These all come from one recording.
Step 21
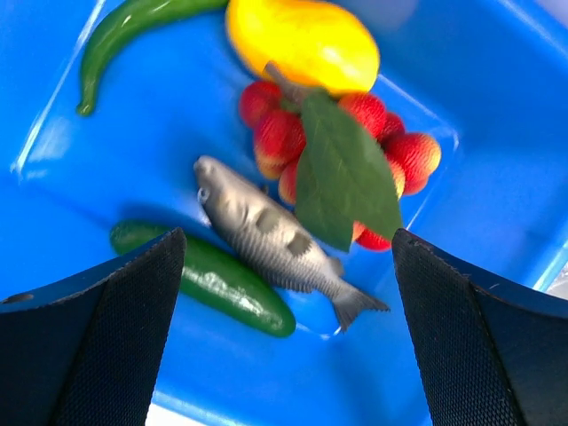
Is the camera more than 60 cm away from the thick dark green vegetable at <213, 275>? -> No
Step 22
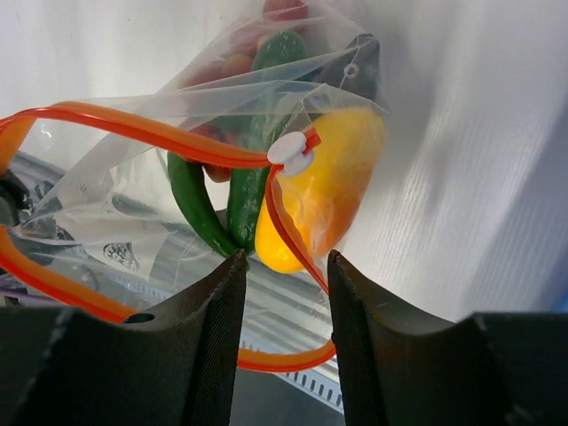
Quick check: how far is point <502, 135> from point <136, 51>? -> 39.7 cm
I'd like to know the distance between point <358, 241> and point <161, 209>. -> 27.8 cm
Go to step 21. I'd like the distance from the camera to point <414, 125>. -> 31.3 cm
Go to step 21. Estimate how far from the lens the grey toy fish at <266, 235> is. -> 27.2 cm
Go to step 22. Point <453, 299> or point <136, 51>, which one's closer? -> Point <453, 299>
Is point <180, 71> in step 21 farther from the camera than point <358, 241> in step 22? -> No
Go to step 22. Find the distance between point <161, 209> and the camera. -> 47.6 cm
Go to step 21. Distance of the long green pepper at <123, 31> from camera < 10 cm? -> No
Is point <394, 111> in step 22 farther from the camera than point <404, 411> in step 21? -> Yes
